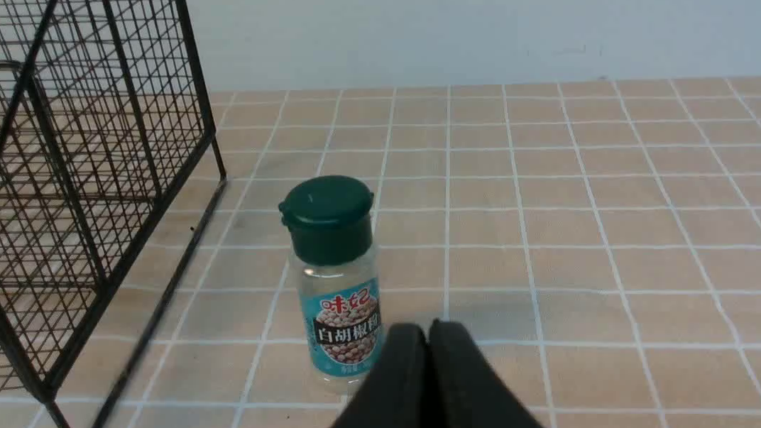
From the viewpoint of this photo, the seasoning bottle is 284 mm away.
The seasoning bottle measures 36 mm across.
